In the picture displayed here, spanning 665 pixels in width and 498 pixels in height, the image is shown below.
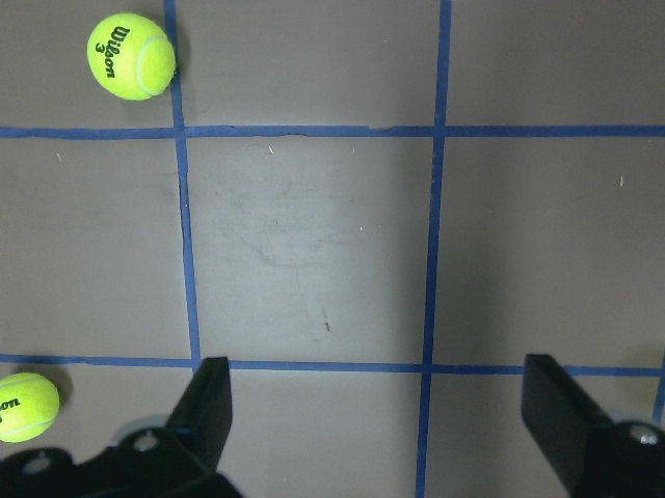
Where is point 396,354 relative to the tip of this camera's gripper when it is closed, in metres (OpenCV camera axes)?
(0.045, 0.071, 0.337)

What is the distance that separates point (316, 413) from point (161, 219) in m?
0.26

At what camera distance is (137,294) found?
0.49 meters

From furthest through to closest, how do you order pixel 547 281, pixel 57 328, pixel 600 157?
pixel 57 328 → pixel 547 281 → pixel 600 157

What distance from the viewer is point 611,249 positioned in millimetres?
460

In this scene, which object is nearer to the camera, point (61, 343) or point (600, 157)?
point (600, 157)

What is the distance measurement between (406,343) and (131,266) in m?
0.29

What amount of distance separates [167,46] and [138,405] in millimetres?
367

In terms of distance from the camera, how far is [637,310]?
474 millimetres

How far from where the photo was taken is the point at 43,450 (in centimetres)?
9.6

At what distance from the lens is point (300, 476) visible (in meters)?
0.54

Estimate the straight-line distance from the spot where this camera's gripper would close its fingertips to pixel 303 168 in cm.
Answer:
31.8

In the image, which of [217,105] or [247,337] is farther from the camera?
[247,337]

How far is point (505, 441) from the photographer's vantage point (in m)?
0.52

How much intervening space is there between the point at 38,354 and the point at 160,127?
0.28 m

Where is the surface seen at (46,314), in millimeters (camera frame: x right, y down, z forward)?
(-305, 70, 502)

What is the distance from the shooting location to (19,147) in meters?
0.46

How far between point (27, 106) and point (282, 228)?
0.26 meters

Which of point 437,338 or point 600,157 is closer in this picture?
point 600,157

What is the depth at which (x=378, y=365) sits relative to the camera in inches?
19.69

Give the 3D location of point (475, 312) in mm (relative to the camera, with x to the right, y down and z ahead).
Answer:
(133, 65, 481)

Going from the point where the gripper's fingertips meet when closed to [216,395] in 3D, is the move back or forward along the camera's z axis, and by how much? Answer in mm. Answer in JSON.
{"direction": "back", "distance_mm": 30}

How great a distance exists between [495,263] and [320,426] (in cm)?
25.2

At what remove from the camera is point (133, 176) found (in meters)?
0.46

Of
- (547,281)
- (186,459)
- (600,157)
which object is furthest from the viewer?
(547,281)

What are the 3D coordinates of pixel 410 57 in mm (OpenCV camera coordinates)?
(61, -167, 426)

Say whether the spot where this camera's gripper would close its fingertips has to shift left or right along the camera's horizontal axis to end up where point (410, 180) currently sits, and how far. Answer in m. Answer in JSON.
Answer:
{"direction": "right", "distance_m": 0.053}
